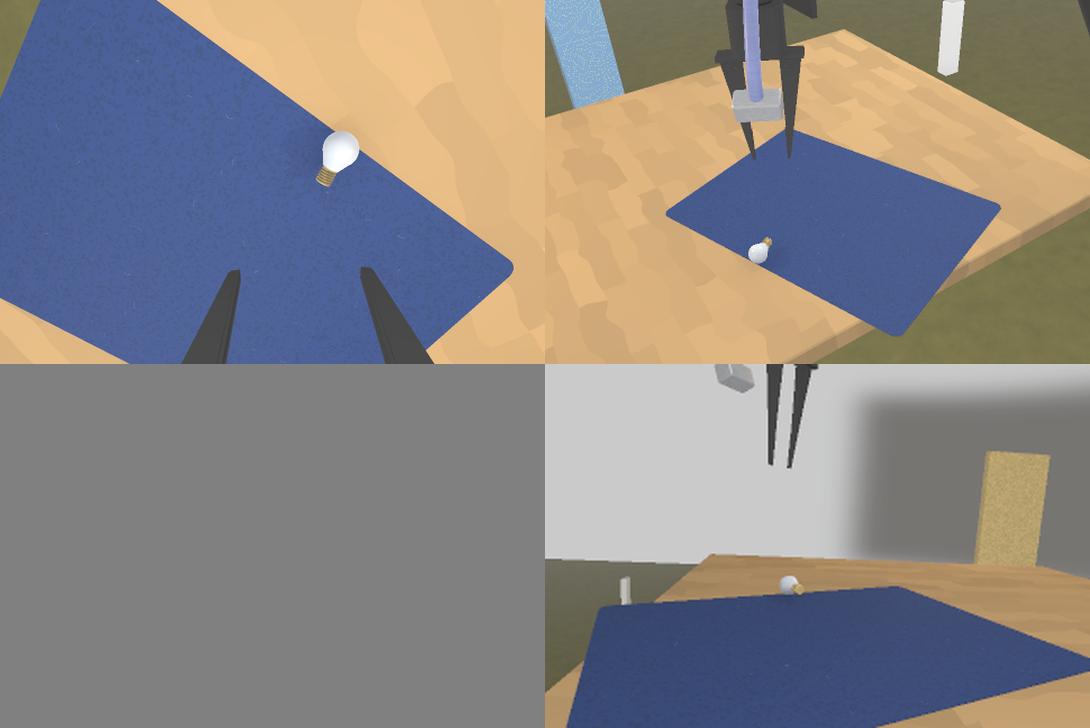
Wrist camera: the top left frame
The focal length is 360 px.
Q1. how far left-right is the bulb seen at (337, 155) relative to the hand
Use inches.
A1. right: 1.2

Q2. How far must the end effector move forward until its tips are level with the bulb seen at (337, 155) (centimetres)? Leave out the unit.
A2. 13.5

